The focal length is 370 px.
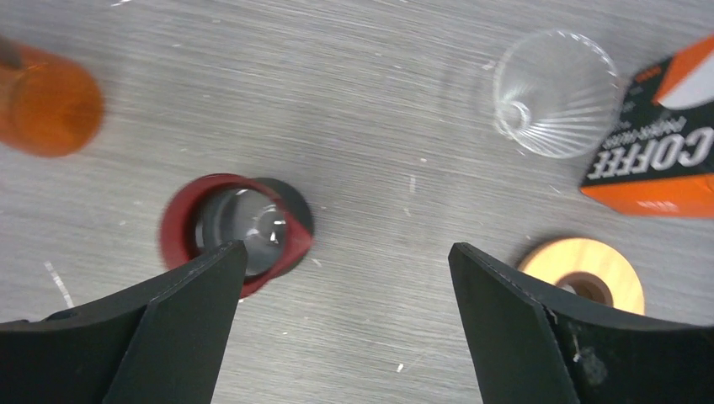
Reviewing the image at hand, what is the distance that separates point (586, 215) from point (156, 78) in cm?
42.5

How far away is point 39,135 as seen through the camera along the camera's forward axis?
31.9cm

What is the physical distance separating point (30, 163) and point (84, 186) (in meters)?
0.051

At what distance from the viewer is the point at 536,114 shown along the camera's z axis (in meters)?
0.336

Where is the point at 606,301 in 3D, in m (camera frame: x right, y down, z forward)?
(0.227, 0.085, 0.323)

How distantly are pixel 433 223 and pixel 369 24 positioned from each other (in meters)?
0.197

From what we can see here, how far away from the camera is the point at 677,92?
28.6 centimetres

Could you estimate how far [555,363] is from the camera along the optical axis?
75 mm

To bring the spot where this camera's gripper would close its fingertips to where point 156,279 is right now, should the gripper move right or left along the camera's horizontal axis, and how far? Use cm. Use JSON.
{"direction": "left", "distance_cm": 5.2}

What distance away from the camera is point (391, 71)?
342 millimetres

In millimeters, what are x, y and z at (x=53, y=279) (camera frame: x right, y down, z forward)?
(-266, 65, 320)

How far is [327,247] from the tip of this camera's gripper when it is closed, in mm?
188

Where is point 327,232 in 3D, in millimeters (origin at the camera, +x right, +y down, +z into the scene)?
(-23, 24, 336)

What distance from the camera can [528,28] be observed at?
351 mm

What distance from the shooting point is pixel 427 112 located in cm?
34.3

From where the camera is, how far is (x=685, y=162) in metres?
0.248

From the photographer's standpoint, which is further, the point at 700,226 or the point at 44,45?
the point at 700,226

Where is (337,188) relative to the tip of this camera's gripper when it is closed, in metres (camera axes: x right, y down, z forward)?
(-0.011, -0.034, 0.188)

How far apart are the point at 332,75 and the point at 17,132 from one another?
283 mm

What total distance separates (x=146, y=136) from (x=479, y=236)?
1.053 ft

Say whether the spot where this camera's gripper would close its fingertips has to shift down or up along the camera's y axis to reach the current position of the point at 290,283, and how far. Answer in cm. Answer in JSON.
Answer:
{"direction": "down", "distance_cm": 5.2}

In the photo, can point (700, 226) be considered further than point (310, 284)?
Yes

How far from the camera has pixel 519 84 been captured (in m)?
0.343

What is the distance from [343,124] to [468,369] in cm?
25.8
